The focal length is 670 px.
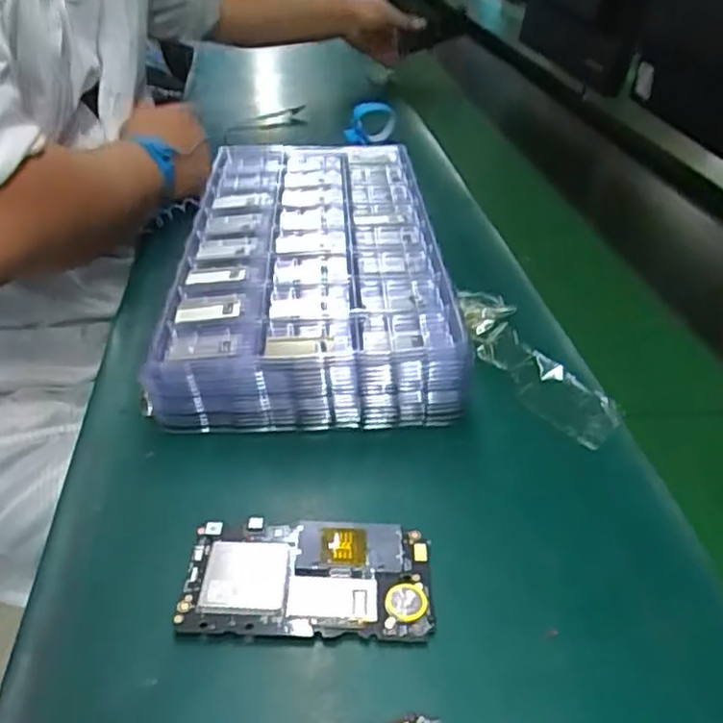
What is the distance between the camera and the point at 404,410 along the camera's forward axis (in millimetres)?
441

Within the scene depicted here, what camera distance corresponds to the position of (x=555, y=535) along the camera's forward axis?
382 millimetres

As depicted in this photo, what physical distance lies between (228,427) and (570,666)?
0.805 ft

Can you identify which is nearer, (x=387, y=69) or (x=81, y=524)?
(x=81, y=524)

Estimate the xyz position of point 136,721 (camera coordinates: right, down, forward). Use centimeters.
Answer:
(-9.8, 15.7, 29.1)

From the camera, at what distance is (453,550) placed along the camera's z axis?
36.9 cm

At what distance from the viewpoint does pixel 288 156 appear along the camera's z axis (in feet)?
2.360

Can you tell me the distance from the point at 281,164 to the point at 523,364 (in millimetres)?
365

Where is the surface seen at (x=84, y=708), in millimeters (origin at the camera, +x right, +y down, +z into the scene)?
(-122, 152, 294)

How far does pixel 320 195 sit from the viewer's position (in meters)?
0.650

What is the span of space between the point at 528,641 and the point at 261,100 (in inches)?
43.75

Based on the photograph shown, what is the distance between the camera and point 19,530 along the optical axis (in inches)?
23.22

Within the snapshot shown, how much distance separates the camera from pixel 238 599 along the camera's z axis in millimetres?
334

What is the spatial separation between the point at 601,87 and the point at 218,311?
95.7 cm

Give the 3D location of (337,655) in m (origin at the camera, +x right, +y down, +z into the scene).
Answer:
(-0.011, 0.141, 0.320)

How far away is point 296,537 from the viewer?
14.38 inches

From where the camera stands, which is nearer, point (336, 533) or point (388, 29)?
point (336, 533)

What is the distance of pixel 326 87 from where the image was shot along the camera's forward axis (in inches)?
49.27

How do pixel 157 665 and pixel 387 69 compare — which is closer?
pixel 157 665

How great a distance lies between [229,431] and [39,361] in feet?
0.934

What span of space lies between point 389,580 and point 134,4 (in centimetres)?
71.9

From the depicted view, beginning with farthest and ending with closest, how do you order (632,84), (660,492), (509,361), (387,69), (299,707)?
(387,69)
(632,84)
(509,361)
(660,492)
(299,707)

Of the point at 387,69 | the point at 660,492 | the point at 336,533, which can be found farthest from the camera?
the point at 387,69
